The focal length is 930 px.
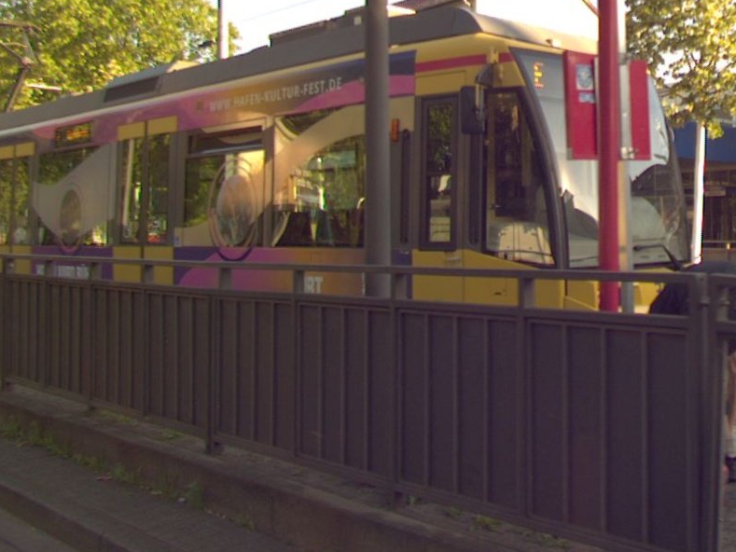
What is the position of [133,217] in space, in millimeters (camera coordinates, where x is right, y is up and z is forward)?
(-2696, 697, 11810)

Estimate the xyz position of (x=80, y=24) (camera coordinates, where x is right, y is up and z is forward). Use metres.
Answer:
(-14.19, 12.45, 50.18)

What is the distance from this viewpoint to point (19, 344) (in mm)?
6922

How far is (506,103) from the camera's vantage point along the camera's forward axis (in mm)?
8482

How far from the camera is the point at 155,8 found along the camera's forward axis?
160 ft

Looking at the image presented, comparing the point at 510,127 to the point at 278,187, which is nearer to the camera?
the point at 510,127

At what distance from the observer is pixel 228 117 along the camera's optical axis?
1009cm

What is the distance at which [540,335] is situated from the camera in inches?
280

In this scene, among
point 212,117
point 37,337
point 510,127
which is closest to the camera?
point 37,337

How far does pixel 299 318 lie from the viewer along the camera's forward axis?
355 inches

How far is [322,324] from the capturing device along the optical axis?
8567mm

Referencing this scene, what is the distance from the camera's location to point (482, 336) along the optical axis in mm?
7460

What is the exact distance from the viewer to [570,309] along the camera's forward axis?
22.9 feet

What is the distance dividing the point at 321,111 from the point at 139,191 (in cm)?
376

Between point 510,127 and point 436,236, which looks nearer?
point 436,236

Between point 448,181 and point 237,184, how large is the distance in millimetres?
2999

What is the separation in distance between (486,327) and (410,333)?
85cm

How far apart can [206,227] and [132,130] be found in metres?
2.14

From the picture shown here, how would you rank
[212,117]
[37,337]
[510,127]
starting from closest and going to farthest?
[37,337] → [510,127] → [212,117]

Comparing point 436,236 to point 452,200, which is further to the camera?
point 436,236

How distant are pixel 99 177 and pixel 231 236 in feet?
10.9

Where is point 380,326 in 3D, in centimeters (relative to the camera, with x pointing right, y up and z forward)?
(13, -41, 812)

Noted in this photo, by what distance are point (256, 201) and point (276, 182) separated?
1.22ft
